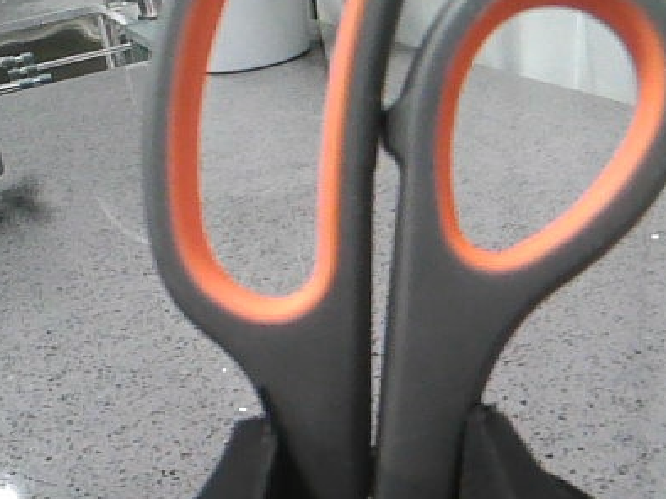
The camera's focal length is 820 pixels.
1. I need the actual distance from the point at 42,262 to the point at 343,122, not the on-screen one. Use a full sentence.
The distance separating the point at 42,262 and the point at 343,122 is roughly 43 cm.
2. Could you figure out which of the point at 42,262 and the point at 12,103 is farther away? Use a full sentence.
Between the point at 42,262 and the point at 12,103, the object deeper in the scene is the point at 12,103.
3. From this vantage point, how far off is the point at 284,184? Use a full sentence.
The range from the camera to the point at 284,184 is 58 cm.
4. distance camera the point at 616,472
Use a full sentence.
Seen from the camera, the point at 616,472 lies at a depth of 28 cm.
